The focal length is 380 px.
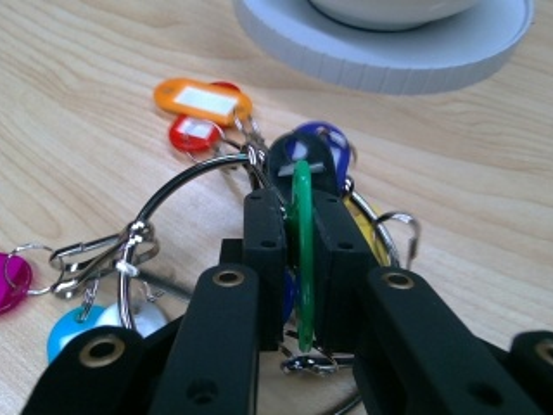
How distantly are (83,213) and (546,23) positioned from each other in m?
0.273

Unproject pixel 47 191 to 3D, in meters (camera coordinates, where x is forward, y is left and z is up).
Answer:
(0.145, 0.092, 0.007)

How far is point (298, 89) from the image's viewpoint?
0.184 meters

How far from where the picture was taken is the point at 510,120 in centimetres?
18.2

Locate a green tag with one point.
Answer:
[303,234]

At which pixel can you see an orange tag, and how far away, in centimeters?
[203, 97], 16.9 centimeters

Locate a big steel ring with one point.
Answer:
(175,184)

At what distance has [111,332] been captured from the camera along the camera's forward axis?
6.0 centimetres

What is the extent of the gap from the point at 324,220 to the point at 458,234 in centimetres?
8.3

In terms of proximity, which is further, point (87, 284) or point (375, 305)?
point (87, 284)

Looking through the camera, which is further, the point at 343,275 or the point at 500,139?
the point at 500,139

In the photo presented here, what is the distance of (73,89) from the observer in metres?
0.177

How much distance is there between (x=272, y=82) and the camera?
0.612 feet

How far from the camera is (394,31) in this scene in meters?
0.190

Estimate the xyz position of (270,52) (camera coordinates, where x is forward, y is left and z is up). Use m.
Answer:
(0.196, 0.003, 0.081)

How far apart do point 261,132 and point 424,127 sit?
0.075m

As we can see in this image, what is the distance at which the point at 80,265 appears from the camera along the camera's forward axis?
0.128 m

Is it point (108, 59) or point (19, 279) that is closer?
point (19, 279)

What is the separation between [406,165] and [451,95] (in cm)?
5.4

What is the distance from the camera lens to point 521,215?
6.03 inches
